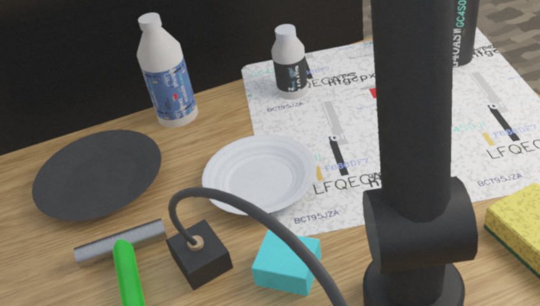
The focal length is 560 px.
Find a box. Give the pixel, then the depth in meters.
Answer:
(284,265), 0.615 meters

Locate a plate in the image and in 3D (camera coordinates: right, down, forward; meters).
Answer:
[96, 174], at (-0.251, 0.032, 0.815)

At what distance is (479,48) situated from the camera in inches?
36.61

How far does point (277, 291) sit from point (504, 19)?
2.485 meters

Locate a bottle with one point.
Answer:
[165, 74]

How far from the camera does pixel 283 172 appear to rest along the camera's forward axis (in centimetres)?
76.6

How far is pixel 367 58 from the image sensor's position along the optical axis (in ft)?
3.118

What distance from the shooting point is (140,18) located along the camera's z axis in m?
0.794

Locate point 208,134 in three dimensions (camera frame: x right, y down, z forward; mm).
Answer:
(-93, -28, 856)

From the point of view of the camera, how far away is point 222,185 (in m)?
0.757

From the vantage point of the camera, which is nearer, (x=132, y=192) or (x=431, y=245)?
(x=431, y=245)

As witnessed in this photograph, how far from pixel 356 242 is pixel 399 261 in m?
0.181

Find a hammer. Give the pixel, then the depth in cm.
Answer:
[123, 256], 66.5 cm

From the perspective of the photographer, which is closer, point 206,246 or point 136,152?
point 206,246

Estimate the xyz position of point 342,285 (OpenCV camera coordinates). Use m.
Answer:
(0.081, 0.147, 0.625)

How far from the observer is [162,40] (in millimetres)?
800

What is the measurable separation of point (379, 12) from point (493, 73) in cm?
54.3

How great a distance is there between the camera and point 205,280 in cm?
64.6

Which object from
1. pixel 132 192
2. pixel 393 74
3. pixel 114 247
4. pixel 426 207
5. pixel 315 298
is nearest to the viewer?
pixel 393 74

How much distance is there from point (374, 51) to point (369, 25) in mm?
2497

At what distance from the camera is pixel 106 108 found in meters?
1.259
